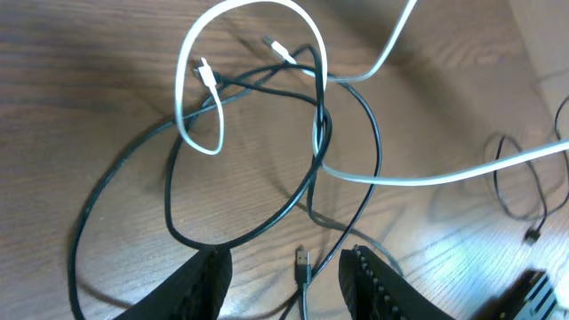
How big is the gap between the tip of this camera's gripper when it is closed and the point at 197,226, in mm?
174

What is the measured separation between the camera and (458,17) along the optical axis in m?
0.57

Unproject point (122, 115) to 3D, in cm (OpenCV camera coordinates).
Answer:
(-13.7, -3.8, 23.8)

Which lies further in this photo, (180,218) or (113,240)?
(180,218)

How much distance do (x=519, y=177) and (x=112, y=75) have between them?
0.69 m

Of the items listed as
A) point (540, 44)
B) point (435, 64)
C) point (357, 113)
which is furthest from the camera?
point (540, 44)

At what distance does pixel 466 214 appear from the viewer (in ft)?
1.47

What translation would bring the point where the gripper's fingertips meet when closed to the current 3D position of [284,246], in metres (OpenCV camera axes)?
(-0.002, 0.052, 0.191)

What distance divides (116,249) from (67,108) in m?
0.12

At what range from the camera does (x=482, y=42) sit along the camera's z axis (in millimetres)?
599

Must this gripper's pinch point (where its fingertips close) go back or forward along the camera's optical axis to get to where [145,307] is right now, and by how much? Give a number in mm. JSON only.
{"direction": "back", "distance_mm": 38}

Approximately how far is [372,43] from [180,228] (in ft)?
1.18

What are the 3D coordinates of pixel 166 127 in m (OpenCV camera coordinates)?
(-0.105, -0.029, 0.253)

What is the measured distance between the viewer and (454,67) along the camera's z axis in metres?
0.52

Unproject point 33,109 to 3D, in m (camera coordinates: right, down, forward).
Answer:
(-0.186, -0.037, 0.210)

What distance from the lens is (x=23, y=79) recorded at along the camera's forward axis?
21.1cm

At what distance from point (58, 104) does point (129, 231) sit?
0.11 meters

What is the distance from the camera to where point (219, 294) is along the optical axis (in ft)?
0.23

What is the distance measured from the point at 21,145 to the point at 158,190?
3.79 inches

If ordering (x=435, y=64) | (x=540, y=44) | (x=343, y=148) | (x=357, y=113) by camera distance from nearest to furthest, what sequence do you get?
1. (x=343, y=148)
2. (x=357, y=113)
3. (x=435, y=64)
4. (x=540, y=44)

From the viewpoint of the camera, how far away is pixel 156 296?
0.06m

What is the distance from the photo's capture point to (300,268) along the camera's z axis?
284mm

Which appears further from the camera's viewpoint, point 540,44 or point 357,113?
point 540,44

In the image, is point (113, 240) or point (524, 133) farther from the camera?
point (524, 133)

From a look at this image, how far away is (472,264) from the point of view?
430mm

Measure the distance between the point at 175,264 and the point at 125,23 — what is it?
0.704 feet

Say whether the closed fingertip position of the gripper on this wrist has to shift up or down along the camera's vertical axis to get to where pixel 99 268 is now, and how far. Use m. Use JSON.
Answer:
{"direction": "down", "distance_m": 0.046}
